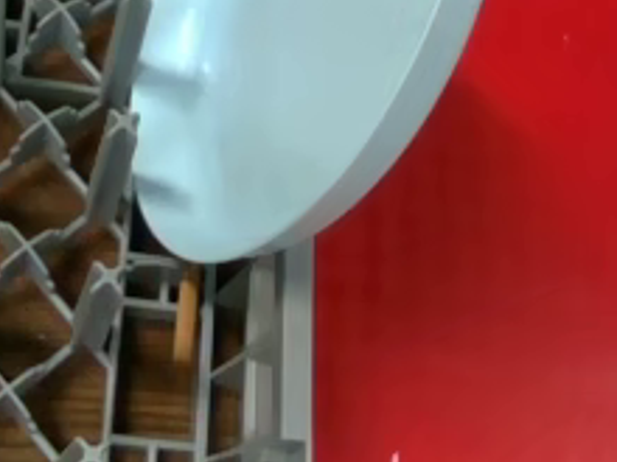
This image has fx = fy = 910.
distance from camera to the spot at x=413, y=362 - 392 millimetres
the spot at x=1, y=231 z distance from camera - 339 millimetres
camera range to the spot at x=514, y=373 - 405 millimetres
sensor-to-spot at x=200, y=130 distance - 350 millimetres
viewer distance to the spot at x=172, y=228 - 310 millimetres
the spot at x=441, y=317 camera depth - 403 millimetres
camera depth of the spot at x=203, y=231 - 304 millimetres
